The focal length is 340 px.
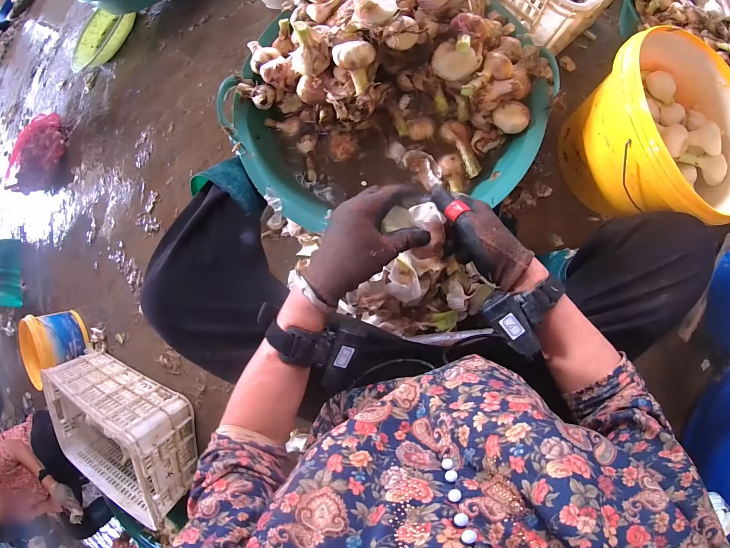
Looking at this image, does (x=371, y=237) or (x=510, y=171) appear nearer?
(x=371, y=237)

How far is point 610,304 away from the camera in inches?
11.99

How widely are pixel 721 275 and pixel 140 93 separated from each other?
1623 mm

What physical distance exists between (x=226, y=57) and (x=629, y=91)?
0.91m

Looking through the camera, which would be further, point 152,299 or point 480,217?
point 152,299

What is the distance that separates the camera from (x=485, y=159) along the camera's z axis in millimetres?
532

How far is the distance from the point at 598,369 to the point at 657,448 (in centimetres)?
11.5

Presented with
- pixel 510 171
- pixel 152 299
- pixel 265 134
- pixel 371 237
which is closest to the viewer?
pixel 371 237

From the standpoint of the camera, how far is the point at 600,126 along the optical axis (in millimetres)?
380

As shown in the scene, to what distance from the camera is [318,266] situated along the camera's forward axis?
1.019ft

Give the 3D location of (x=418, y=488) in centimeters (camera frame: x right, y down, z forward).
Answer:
(2.9, 13.0, 17.2)

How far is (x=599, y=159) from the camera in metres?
0.42

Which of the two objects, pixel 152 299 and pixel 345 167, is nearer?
pixel 152 299

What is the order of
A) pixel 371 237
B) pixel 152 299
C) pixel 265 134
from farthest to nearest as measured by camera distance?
pixel 265 134 > pixel 152 299 > pixel 371 237

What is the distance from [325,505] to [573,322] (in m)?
0.28

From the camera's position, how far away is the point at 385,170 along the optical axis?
0.57 meters

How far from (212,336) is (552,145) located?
27.38 inches

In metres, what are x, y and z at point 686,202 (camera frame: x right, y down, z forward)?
(0.398, -0.099, 0.267)

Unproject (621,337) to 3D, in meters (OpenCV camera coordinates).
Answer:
(0.289, 0.070, 0.295)

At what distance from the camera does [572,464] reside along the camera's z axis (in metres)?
0.14

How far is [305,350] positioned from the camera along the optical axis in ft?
1.02

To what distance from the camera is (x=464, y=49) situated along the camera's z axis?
0.38 metres

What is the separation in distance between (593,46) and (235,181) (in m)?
0.86
